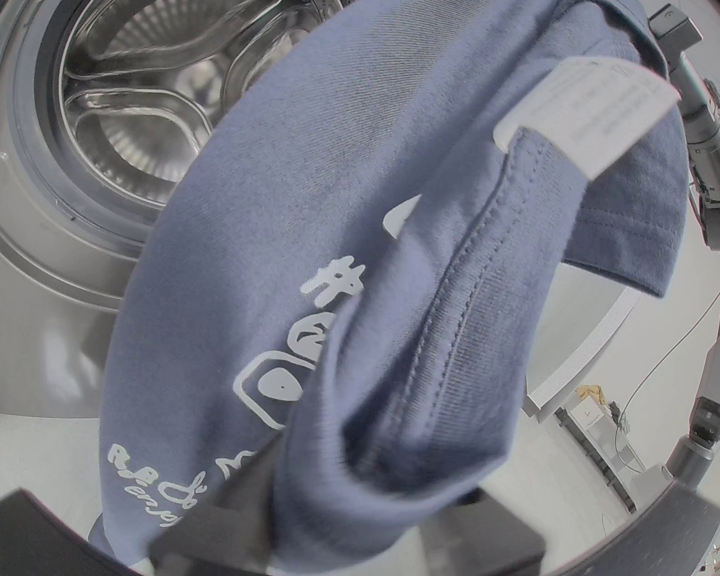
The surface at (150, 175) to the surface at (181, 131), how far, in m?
Around 0.09 meters

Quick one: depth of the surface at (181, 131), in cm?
Around 30 centimeters

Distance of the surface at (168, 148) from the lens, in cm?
Around 30 centimeters

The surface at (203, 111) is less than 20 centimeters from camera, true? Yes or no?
No

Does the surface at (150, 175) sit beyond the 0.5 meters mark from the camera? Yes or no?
No

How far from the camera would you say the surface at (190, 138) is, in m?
Around 0.31 meters

